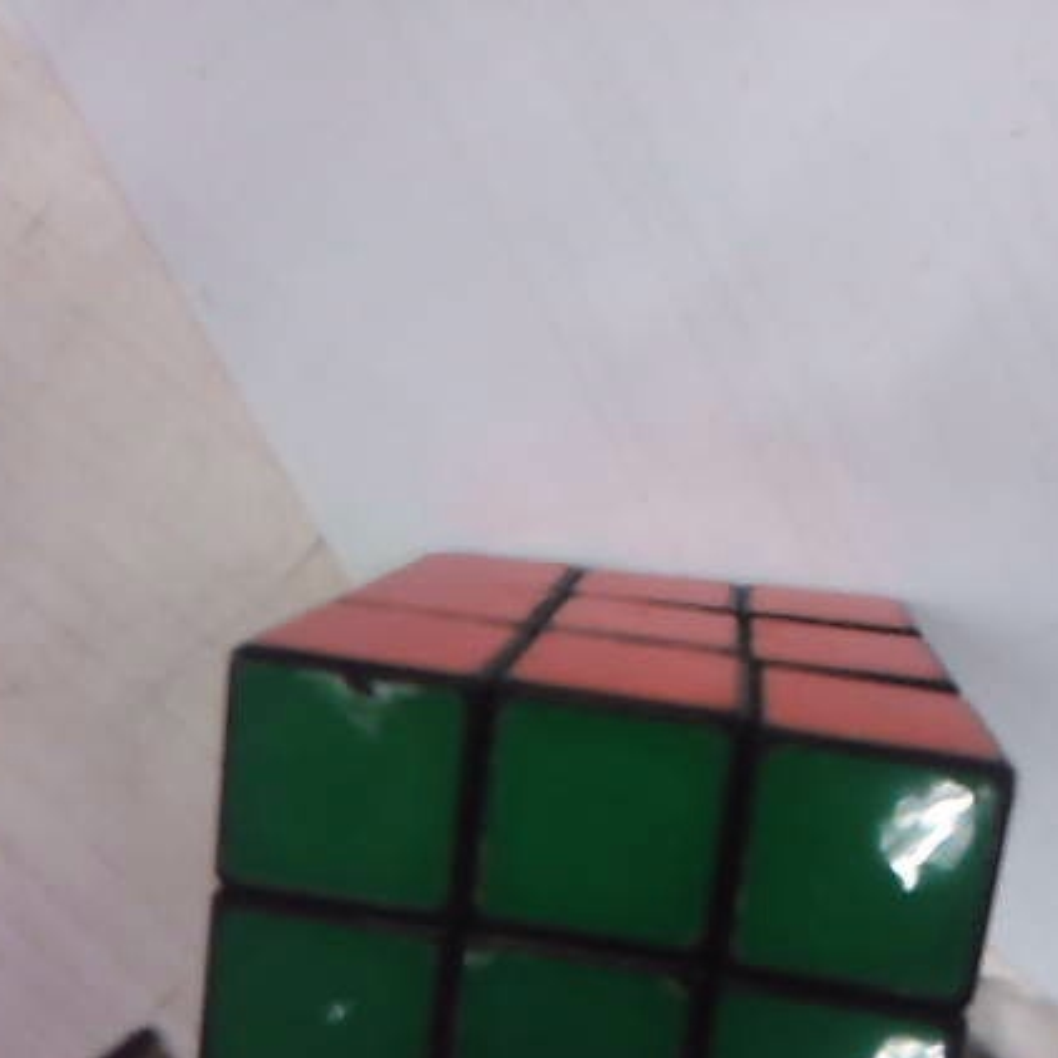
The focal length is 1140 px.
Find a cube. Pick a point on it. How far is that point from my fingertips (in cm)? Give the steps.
Where the fingertips would meet: pixel (556, 1044), depth ≈ 9.6 cm
Cube: pixel (606, 860), depth ≈ 8.7 cm
Forward = object depth − fingertip depth = 8.7 − 9.6 = -0.9 cm
Right of the fingertips ≈ 0.5 cm
Down from the fingertips ≈ -1.7 cm
Straight-line distance = √(forward² + right² + down²) = √((-0.9)² + 0.5² + (-1.7)²) = 2.0 cm
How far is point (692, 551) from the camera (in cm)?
14.0
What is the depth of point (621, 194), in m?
0.133
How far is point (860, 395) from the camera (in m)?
0.135
